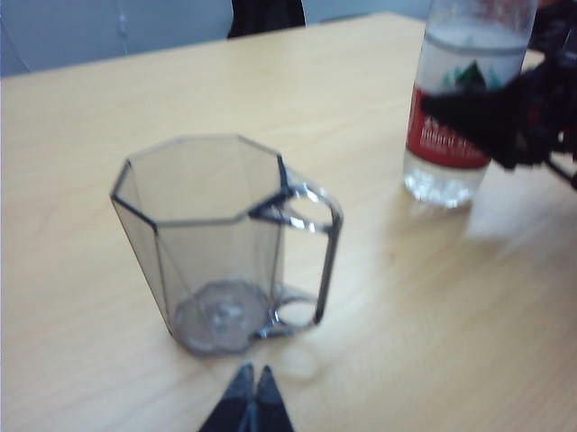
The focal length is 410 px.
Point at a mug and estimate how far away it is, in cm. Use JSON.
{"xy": [205, 211], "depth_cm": 24.0}
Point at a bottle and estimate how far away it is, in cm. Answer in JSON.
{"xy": [475, 40], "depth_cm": 26.1}
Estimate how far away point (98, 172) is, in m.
0.388
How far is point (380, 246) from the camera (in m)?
0.310
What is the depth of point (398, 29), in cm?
80.9
